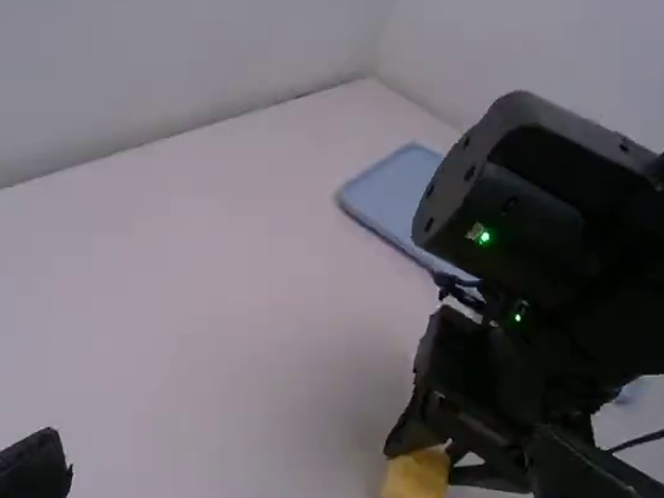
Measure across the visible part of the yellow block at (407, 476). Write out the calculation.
Actual span: about 3.7 cm
Edges: (386, 471), (445, 487)
Apparent span = sqrt((445 - 386)^2 + (487 - 471)^2) = 61 px
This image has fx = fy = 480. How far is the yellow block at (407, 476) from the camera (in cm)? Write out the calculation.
Depth = focal length * actual span / apparent span = 480 * 3.7 / 61 = 29.1 cm
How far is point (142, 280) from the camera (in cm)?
37.7
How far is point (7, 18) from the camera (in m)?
0.337
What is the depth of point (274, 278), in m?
0.433
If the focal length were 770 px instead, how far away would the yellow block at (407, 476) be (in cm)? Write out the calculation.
Depth = focal length * actual span / apparent span = 770 * 3.7 / 61 = 46.7 cm
